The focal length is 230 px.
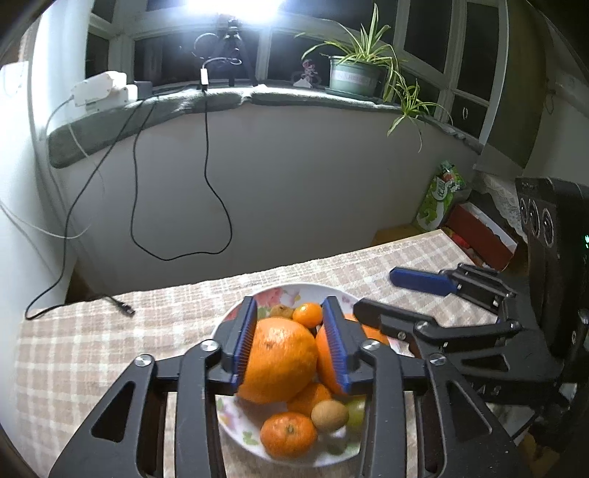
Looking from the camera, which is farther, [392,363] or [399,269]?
[399,269]

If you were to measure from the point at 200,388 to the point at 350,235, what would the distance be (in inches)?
28.99

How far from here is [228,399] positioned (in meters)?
0.145

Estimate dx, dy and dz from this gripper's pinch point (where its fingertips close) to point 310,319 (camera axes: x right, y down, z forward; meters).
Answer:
(0.017, 0.030, 0.056)

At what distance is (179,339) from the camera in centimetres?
20.1

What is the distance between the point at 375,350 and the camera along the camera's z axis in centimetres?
7.5

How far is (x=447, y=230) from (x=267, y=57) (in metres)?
1.147

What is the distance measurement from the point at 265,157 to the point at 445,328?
1.482ft

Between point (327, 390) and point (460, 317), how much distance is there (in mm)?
243

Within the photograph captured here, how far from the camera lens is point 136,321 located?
202mm

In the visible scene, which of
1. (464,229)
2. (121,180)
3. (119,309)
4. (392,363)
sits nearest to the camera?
(392,363)

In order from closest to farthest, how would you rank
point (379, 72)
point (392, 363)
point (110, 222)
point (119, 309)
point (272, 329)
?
point (392, 363), point (272, 329), point (119, 309), point (110, 222), point (379, 72)

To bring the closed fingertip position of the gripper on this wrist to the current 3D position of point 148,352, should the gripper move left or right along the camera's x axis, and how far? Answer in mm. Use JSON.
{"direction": "left", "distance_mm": 146}

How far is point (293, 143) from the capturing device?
0.458m

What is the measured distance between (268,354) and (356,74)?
61.2 cm

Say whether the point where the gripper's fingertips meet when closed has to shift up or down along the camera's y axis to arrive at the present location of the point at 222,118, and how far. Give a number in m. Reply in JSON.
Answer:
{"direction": "up", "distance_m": 0.271}

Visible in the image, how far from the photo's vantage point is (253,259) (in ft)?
2.121

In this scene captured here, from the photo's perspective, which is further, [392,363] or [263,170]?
[263,170]

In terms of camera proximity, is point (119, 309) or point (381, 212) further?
point (381, 212)

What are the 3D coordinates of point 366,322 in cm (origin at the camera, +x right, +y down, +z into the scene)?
(4.9, 5.0, 13.2)

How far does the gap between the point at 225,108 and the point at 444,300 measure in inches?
19.31

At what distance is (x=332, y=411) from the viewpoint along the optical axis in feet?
0.392

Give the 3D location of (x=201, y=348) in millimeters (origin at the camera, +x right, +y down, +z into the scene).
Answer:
(-34, 40, 76)

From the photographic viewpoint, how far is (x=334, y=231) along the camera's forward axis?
2.308 ft

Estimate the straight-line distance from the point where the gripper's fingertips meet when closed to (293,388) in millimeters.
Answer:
67

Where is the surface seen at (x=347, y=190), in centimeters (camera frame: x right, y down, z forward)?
(16.2, -15.2, 61.1)

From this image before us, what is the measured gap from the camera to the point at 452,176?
65.2 centimetres
